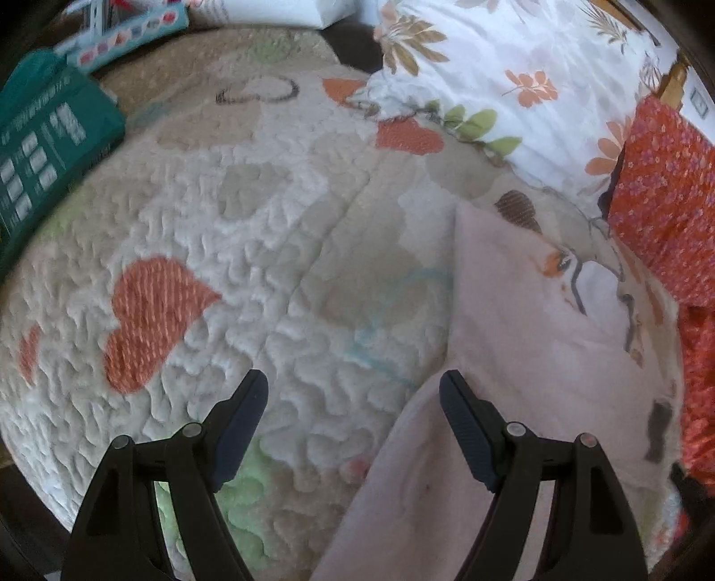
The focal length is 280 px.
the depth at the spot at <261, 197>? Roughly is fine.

about 19 cm

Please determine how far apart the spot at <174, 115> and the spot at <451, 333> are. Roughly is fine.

about 36 cm

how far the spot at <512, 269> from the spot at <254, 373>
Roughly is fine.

about 22 cm

